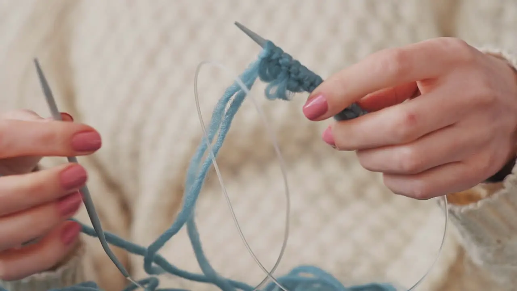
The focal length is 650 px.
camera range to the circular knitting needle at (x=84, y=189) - 330 mm.
